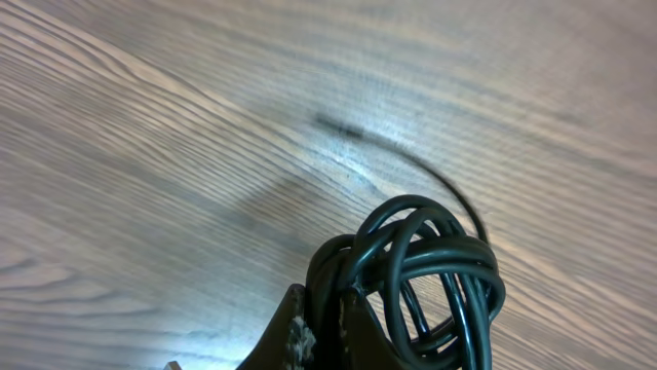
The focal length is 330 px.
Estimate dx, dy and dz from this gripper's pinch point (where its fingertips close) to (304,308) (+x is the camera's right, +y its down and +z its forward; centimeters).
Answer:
(-0.5, -0.4, -1.5)

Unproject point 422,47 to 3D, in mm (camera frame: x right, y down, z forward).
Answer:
(73, -109, 263)

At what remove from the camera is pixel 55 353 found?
0.24 meters

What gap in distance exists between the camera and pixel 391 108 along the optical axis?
0.26 m

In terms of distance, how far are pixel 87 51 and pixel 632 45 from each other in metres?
0.44

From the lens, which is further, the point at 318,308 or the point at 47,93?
the point at 47,93

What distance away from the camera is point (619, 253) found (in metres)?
0.29

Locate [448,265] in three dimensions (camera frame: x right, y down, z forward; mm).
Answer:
(36, 24, 100)

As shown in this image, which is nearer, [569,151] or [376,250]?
[376,250]

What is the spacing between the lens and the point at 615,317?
0.980 feet

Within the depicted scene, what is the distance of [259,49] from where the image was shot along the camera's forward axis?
0.25 m

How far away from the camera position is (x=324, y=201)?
0.26 m

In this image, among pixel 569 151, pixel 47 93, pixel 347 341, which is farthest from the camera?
pixel 569 151

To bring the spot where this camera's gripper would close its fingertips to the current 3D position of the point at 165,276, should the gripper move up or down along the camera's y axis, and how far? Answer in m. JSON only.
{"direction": "down", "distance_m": 0.035}

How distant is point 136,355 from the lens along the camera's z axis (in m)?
0.25

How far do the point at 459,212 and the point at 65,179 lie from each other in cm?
30.0

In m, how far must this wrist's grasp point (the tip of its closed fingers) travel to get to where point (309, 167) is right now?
0.17

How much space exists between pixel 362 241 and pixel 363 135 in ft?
0.57

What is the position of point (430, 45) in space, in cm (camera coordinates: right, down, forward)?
(8.0, -11.1, 26.3)

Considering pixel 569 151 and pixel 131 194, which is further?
pixel 569 151

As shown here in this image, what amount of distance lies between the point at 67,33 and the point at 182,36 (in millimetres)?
78

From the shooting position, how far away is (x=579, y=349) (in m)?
0.30

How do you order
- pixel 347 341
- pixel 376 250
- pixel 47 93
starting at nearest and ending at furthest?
pixel 347 341 < pixel 376 250 < pixel 47 93

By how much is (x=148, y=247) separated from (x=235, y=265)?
6.5 centimetres

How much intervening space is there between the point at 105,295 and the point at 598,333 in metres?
0.42

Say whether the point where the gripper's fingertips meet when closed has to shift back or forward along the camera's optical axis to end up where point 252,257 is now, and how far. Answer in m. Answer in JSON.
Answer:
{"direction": "forward", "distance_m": 0.161}

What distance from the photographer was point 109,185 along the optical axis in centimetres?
24.1
